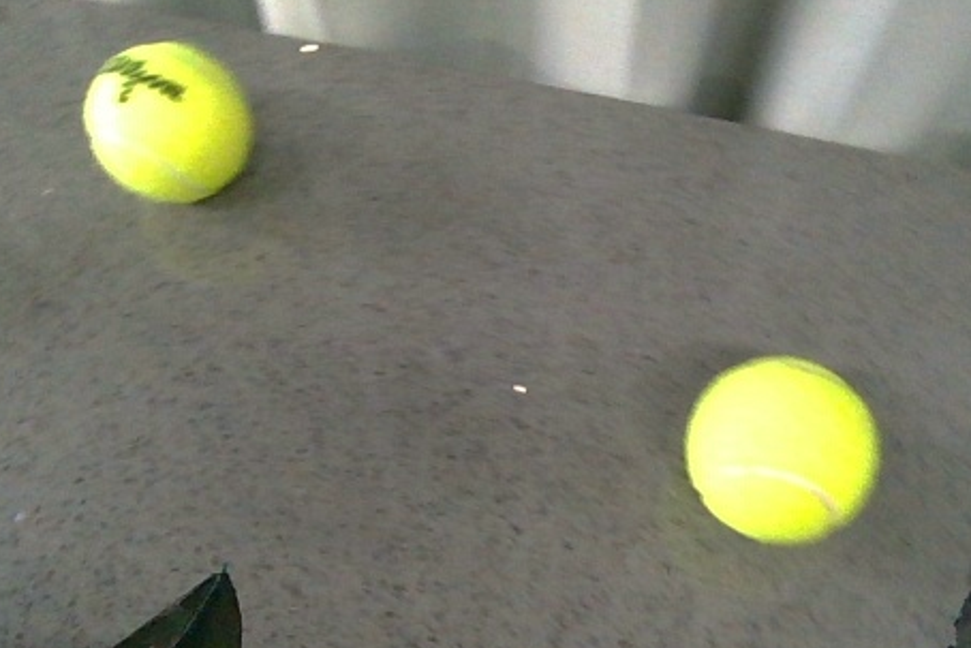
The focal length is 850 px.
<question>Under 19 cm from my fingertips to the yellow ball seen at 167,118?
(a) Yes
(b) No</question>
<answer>b</answer>
